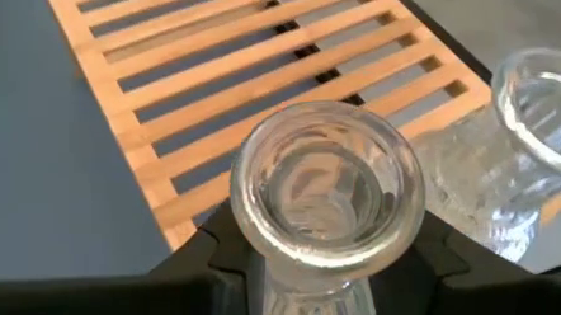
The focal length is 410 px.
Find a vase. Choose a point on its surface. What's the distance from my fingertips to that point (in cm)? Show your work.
Where the fingertips would meet: pixel (310, 204), depth ~ 10.9 cm
Vase: pixel (326, 187), depth ~ 9.2 cm
Forward = object depth - fingertip depth = 9.2 - 10.9 = -1.7 cm
Right of the fingertips ~ 0.2 cm
Down from the fingertips ~ -0.7 cm
Straight-line distance = sqrt(forward**2 + right**2 + down**2) = sqrt((-1.7)**2 + 0.2**2 + (-0.7)**2) = 1.8 cm
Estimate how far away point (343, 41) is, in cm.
32.9
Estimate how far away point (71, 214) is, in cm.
38.9
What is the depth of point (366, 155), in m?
0.088
